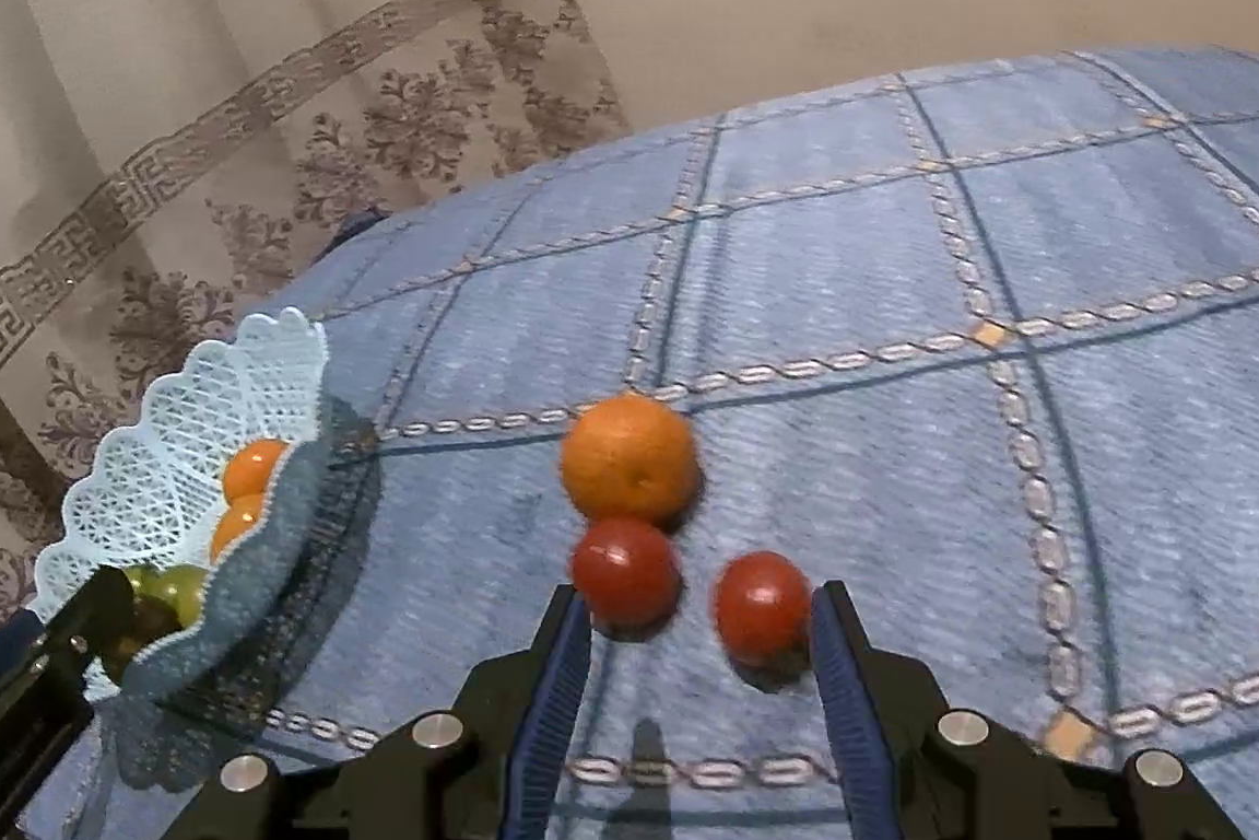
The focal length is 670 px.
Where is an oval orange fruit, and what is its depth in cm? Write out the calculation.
Pixel: (630, 461)
Opposite edges: (561, 452), (696, 461)
Apparent span = √((696 − 561)² + (461 − 452)²) = 135 px
Actual span ≈ 3.8 cm
Distance = focal length × actual span / apparent span = 670 × 3.8 / 135 = 18.9 cm
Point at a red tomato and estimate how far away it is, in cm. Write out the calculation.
Pixel: (624, 564)
Opposite edges: (607, 519), (640, 626)
Apparent span = √((640 − 607)² + (626 − 519)²) = 112 px
Actual span ≈ 2.9 cm
Distance = focal length × actual span / apparent span = 670 × 2.9 / 112 = 17.3 cm
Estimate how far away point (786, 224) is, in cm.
28.6
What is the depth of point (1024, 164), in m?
0.265
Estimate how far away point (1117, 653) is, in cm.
12.5
